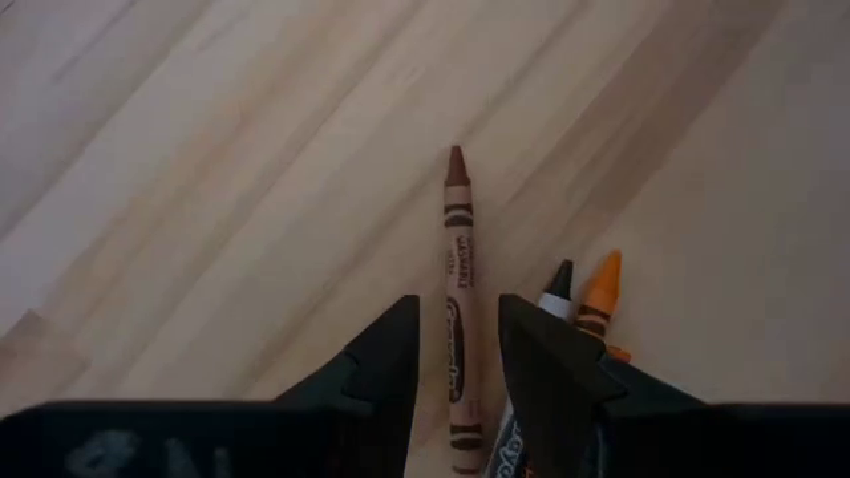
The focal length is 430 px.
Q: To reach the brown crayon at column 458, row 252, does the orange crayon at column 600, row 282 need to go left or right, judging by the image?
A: Left
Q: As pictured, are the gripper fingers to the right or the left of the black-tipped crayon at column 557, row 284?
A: Left
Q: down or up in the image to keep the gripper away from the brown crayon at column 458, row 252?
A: Down
